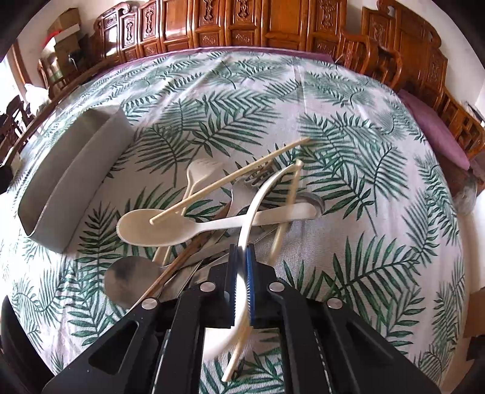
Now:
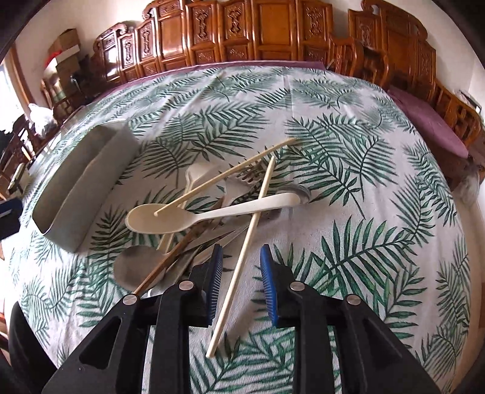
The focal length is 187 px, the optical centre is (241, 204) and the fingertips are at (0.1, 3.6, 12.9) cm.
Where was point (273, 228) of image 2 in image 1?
[284, 243]
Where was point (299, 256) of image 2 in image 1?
[310, 275]
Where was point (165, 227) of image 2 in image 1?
[162, 238]
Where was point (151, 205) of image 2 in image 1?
[146, 210]
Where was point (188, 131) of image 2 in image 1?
[189, 119]
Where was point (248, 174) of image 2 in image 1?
[258, 177]
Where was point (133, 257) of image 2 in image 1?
[126, 271]
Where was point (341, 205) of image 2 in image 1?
[355, 219]
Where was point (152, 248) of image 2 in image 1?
[147, 260]
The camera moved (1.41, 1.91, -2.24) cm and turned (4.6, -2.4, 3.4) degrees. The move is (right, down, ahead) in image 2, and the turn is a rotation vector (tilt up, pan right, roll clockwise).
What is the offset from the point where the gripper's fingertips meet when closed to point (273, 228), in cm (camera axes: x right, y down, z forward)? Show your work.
Same point in image 1: (284, 243)
Lens distortion: small
Corrected for the turn = (284, 243) rotated by (-4.6, 2.4, -3.4) degrees = (296, 257)
Disparity in y = 257 - 228 = 29 px
Pixels from centre = 257 - 204 = 53 px
Depth = (focal length × move down - pixels from centre × move ahead) / disparity = (187 × 1.91 - 53 × (-2.24)) / 29 = (357.17 - (-118.72)) / 29 = 475.89 / 29 = 16.4 cm
Right of the camera = (x - centre x) × depth / focal length = (273 - 241) × 16.4 / 187 = 2.8 cm
Down from the camera = (y - centre y) × depth / focal length = (228 - 204) × 16.4 / 187 = 2.1 cm
From the fingertips = (right, down, depth) - fingertips = (2.8, 2.1, 16.4) - (0.1, 3.6, 12.9) = (2.7, -1.5, 3.5) cm
Between the fingers? no
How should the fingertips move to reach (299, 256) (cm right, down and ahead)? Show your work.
Same point in image 1: (310, 275)
Lens distortion: too large to triangulate
Depth by eye ≈ 14.8 cm
Right of the camera ≈ 4.9 cm
Down from the camera ≈ 4.4 cm
From the fingertips = (right, down, depth) - fingertips = (4.9, 4.4, 14.8) - (0.1, 3.6, 12.9) = (4.8, 0.8, 1.9) cm
Between the fingers? no
